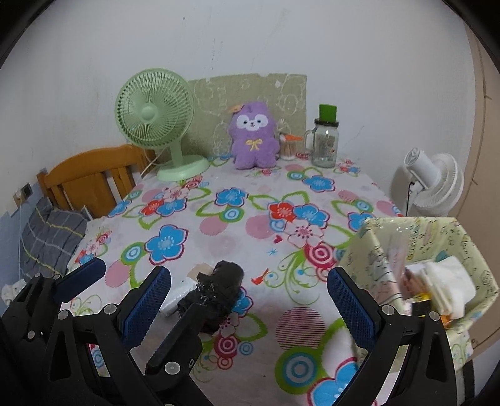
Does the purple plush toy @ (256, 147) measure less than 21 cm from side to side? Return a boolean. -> true
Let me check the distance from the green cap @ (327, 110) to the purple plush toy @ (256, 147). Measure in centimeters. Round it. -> About 23 cm.
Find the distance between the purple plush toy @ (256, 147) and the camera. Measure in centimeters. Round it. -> Somewhere near 51 cm.
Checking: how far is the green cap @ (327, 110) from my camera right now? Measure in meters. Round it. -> Estimated at 0.44 m.
